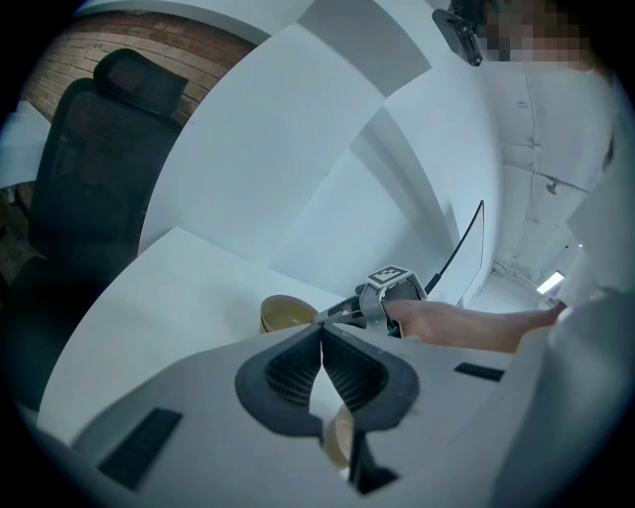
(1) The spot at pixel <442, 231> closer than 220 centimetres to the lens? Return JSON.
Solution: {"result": true}
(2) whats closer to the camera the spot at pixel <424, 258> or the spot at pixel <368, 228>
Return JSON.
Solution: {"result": "spot at pixel <368, 228>"}
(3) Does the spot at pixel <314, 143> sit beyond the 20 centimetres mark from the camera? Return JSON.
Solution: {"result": true}
